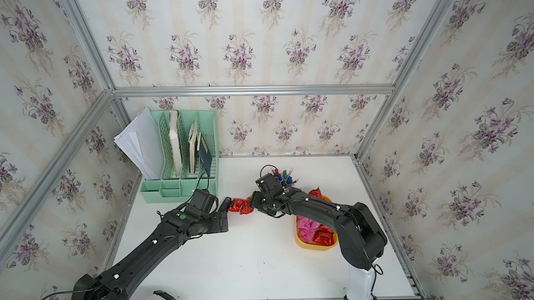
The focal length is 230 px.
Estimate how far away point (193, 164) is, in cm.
110.7
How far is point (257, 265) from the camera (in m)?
0.861
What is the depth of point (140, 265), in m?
0.457
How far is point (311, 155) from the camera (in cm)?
127.8
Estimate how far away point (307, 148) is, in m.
1.260
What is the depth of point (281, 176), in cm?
100.9
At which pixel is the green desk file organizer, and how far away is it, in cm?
(189, 142), 99.9 cm
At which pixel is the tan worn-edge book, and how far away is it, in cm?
(192, 140), 100.4 cm
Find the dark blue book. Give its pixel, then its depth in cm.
(204, 152), 112.7 cm
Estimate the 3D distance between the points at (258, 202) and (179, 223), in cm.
37.0
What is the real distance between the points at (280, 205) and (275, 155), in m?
0.633
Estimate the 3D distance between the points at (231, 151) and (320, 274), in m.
0.740
